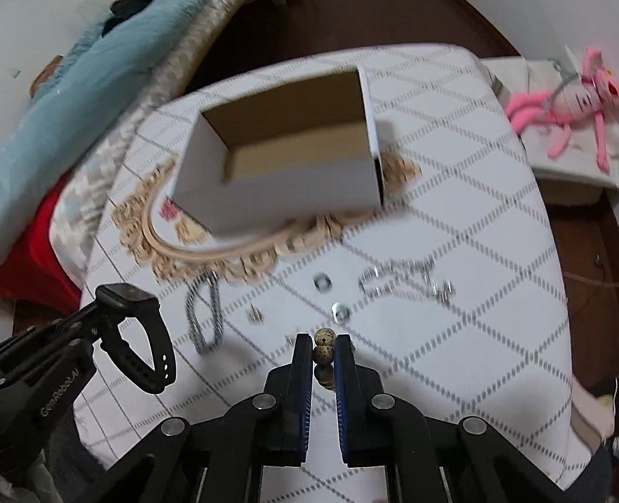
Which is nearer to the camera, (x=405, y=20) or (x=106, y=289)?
(x=106, y=289)

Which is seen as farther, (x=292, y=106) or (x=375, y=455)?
(x=292, y=106)

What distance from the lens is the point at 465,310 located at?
19.9cm

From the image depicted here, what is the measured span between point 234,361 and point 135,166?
355 millimetres

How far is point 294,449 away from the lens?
6.0cm

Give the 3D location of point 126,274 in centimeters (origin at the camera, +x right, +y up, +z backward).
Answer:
(-22.6, -2.5, -31.6)

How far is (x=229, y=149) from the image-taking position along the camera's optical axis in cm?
33.2

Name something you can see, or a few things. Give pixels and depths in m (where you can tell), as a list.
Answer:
- tan beaded bracelet [325,347]
- pink plush toy [566,99]
- white diamond-pattern cloth [469,229]: 0.221 m
- silver chain [407,282]
- grey braided bracelet [204,311]
- open white cardboard box [286,166]

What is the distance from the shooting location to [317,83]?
256 millimetres

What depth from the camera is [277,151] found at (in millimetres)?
310

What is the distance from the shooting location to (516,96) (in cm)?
51.0

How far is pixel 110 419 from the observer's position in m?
0.249

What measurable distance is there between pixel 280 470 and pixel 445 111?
1.251ft

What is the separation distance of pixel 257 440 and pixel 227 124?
31.4cm

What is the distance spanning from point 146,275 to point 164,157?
18.0cm

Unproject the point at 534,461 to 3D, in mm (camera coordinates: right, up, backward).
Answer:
(171, -158, -133)

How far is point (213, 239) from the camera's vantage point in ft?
0.957

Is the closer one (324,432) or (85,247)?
(324,432)
